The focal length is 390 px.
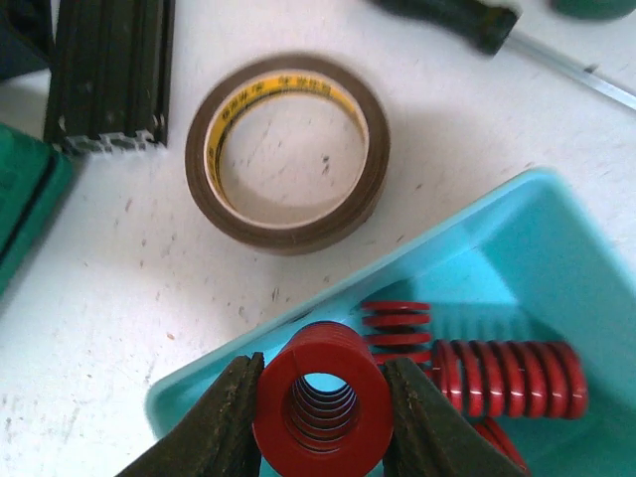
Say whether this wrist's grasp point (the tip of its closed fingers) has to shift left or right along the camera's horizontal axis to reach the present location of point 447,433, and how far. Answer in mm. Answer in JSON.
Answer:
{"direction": "right", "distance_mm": 18}

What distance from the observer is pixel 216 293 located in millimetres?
193

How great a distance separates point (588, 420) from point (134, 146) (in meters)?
0.252

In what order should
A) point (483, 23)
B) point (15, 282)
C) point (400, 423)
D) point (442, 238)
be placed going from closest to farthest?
point (400, 423) → point (442, 238) → point (483, 23) → point (15, 282)

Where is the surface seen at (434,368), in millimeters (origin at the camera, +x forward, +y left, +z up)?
(150, -43, -49)

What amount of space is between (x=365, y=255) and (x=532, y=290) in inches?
2.89

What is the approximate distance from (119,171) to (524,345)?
8.54 inches

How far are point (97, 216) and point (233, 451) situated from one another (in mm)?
187

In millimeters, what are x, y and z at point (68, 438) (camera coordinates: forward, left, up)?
(188, 126, -96)

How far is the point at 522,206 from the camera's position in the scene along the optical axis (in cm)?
13.6

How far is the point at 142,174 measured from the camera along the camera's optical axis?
21.0cm

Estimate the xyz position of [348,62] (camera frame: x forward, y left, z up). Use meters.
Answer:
(0.208, -0.013, 0.098)

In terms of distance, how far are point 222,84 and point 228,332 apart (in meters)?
0.123

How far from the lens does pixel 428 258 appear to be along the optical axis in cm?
16.4

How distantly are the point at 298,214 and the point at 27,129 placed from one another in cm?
17.1

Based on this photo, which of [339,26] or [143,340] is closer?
[143,340]

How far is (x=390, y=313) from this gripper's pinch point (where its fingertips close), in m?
0.069

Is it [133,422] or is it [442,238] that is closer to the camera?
[442,238]

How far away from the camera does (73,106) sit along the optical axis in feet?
0.662

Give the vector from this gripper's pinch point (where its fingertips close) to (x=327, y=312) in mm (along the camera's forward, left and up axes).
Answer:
(57, 0, 6)

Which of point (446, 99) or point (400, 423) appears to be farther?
point (446, 99)

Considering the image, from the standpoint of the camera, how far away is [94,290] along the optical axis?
0.658 feet

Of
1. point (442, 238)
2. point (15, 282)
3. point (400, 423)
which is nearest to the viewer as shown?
point (400, 423)

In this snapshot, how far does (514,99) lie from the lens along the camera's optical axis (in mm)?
194

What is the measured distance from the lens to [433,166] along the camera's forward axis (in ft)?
0.632

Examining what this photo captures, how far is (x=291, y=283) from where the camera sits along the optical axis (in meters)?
0.190

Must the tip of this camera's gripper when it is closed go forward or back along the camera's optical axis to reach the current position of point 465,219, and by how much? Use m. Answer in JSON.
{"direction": "forward", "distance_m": 0.030}
